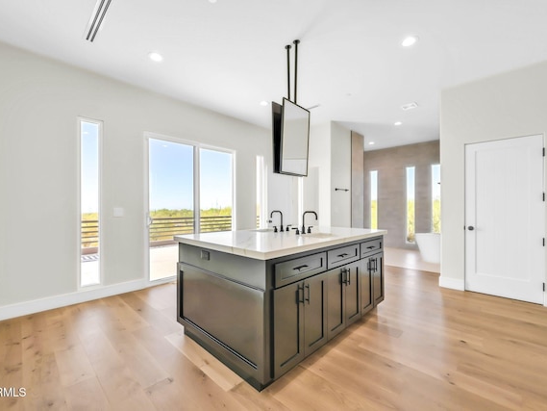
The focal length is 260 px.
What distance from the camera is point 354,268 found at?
254 centimetres

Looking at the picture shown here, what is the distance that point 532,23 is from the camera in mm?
2547

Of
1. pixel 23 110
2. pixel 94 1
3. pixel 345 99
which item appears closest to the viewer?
pixel 94 1

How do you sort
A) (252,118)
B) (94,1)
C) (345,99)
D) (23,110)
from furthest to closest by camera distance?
(252,118) > (345,99) > (23,110) > (94,1)

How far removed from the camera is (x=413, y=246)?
7268mm

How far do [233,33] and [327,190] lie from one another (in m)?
3.63

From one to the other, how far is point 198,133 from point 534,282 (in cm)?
514

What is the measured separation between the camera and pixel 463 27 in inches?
102

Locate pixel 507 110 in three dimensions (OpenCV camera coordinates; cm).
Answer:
(302, -123, 346)

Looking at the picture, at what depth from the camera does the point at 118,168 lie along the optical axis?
3.51m

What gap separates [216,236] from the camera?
2423 millimetres

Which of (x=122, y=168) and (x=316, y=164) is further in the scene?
(x=316, y=164)

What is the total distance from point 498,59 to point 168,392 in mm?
4677

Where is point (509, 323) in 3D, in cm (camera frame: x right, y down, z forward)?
(238, 120, 271)

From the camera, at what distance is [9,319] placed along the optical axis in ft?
8.65

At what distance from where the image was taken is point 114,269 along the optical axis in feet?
11.3

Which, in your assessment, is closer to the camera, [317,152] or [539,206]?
[539,206]

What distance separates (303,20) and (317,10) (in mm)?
163

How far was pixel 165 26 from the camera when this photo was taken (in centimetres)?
247

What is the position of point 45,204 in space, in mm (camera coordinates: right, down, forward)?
(-2643, -11, 2901)

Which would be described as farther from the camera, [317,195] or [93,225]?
[317,195]

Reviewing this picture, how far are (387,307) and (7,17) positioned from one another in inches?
193

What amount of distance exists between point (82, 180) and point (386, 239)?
7.38m
